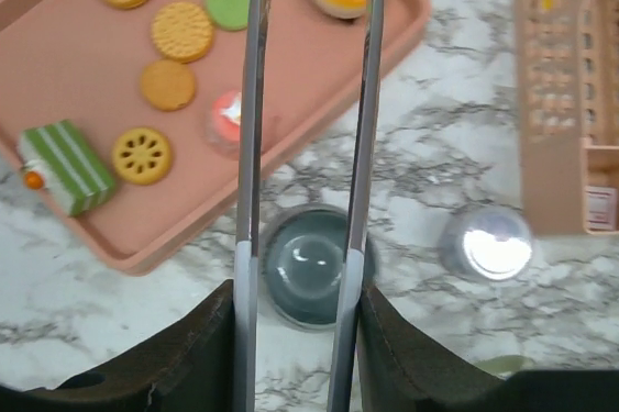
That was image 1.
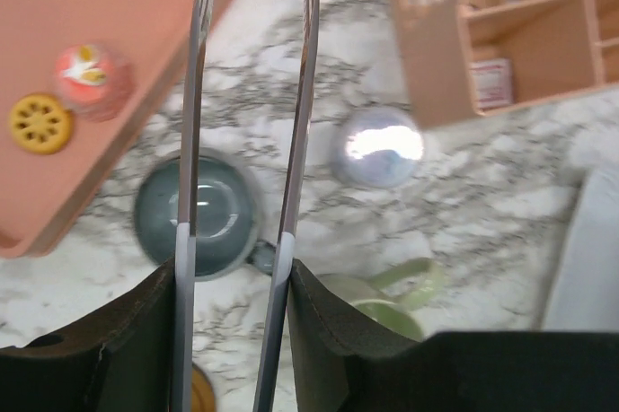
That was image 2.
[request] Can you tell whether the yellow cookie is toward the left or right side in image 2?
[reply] left
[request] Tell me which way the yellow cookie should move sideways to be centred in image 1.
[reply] right
